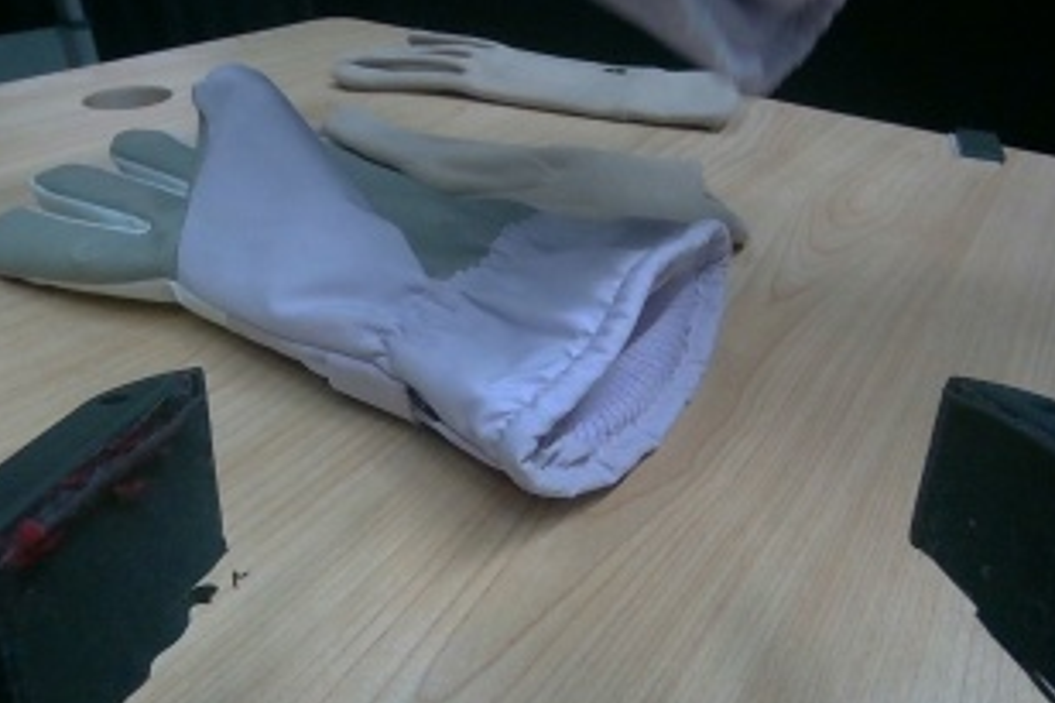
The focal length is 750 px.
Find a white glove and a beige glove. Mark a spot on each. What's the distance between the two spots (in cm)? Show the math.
White glove: pixel (529, 344), depth ≈ 17.5 cm
Beige glove: pixel (453, 63), depth ≈ 46.9 cm
Gap across the image ≈ 19.4 cm
Depth gap = 46.9 − 17.5 = 29.4 cm
Total distance = √(gap across the image² + depth gap²) = √(19.4² + 29.4²) = 35.2 cm
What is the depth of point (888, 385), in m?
0.222
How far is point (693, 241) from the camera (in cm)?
19.8
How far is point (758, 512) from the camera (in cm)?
17.9
